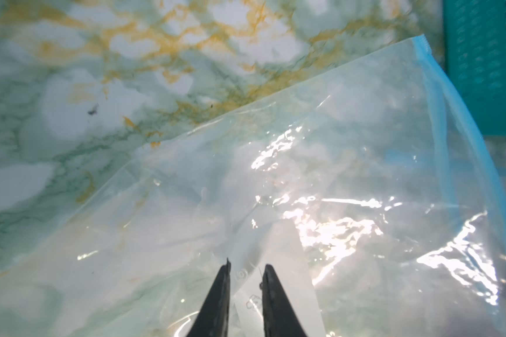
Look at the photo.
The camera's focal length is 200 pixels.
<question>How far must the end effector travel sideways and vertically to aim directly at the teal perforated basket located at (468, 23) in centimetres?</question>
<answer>right by 27.5, up by 12.4</answer>
